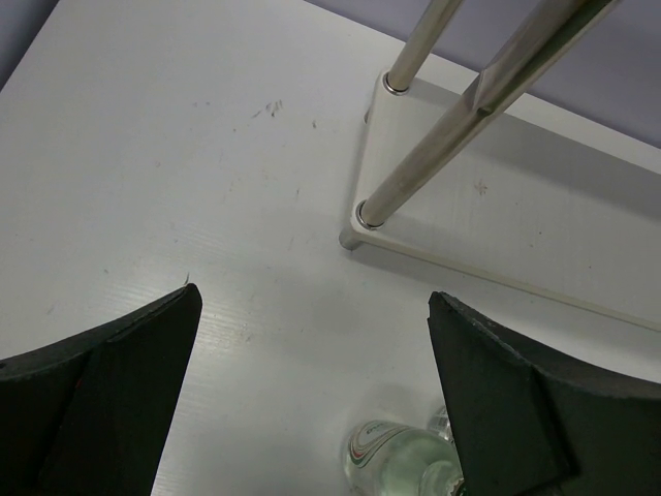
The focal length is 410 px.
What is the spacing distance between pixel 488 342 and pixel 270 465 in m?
0.316

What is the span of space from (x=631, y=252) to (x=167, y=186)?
0.506 m

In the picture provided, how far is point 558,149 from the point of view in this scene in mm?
467

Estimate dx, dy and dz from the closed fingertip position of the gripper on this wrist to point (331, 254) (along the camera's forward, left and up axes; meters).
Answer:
(0.273, -0.008, 0.013)

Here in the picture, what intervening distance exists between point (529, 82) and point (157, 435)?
21.6 cm

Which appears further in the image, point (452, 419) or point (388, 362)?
point (388, 362)

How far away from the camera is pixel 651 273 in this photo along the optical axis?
44.8cm

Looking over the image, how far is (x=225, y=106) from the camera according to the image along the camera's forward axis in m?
0.441

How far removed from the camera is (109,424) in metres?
0.092

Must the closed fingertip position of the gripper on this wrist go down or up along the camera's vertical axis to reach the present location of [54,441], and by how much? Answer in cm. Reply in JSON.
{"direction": "down", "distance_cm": 1.8}

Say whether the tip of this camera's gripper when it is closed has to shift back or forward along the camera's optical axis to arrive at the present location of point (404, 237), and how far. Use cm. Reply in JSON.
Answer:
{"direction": "forward", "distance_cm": 22.7}

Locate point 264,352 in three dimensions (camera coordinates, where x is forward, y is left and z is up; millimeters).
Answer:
(376, 59, -95)

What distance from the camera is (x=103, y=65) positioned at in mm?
419

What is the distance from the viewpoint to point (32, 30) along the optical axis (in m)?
0.417

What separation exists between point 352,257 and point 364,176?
90 mm

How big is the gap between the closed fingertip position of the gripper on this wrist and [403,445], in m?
0.181

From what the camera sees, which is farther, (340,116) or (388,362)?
(340,116)

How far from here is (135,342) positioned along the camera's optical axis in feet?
0.336

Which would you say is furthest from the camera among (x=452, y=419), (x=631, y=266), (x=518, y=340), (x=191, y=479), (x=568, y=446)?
(x=631, y=266)

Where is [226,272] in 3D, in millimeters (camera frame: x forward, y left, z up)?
(388, 98, -21)

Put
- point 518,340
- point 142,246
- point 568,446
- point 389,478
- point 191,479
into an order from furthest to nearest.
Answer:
point 142,246, point 191,479, point 389,478, point 518,340, point 568,446

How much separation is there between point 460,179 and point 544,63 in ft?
0.767

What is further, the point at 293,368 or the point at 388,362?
the point at 388,362

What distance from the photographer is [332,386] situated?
382 millimetres

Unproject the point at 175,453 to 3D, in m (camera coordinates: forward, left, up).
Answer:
(0.332, 0.128, -0.168)

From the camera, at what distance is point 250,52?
0.471 meters

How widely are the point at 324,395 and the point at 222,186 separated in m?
0.229
